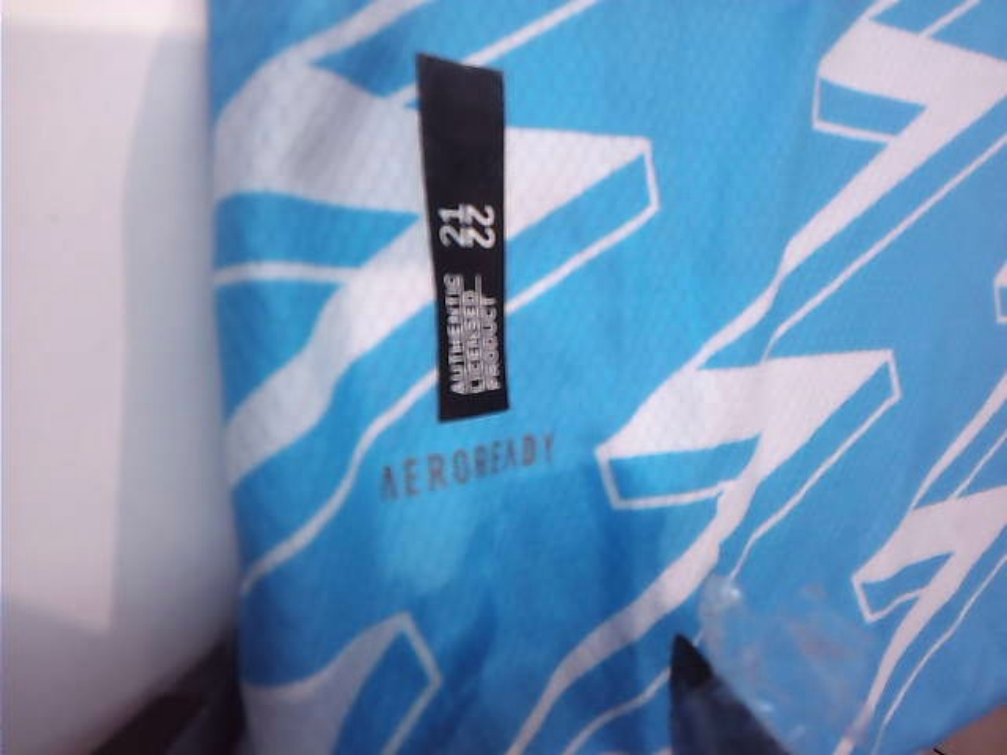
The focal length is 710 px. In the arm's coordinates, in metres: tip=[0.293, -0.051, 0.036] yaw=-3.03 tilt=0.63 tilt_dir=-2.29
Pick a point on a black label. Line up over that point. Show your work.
Black label: pixel (463, 238)
Where the gripper would land: (411, 624)
Error right in the picture: about 0.007 m
Error up in the picture: about 0.058 m
Picture right, in the arm's axes = (cos(yaw), sin(yaw)) = (cos(-3.03), sin(-3.03)) = (-0.994, -0.111)
Picture up, in the arm's axes = (-sin(yaw), cos(yaw)) = (0.111, -0.994)
Move = error right * picture right + error up * picture up = 0.007 * (-0.994, -0.111) + 0.058 * (0.111, -0.994) = (-0.001, -0.058) m
New position = tip + move = (0.293, -0.051) + (-0.001, -0.058) = (0.292, -0.109) m
Distance to move = sqrt((-0.001)^2 + (-0.058)^2) = 0.058 m
Already lined up (within 0.02 m)? 0.058 >= 0.02, so no
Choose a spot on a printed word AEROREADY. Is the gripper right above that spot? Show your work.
Printed word AEROREADY: pixel (469, 467)
Where the gripper would land: (411, 624)
Error right in the picture: about 0.010 m
Error up in the picture: about 0.023 m
Picture right, in the arm's axes = (cos(yaw), sin(yaw)) = (cos(-3.03), sin(-3.03)) = (-0.994, -0.111)
Picture up, in the arm's axes = (-sin(yaw), cos(yaw)) = (0.111, -0.994)
Move = error right * picture right + error up * picture up = 0.010 * (-0.994, -0.111) + 0.023 * (0.111, -0.994) = (-0.007, -0.024) m
New position = tip + move = (0.293, -0.051) + (-0.007, -0.024) = (0.286, -0.075) m
Distance to move = sqrt((-0.007)^2 + (-0.024)^2) = 0.025 m
Lined up (within 0.02 m)? 0.025 >= 0.02, so no
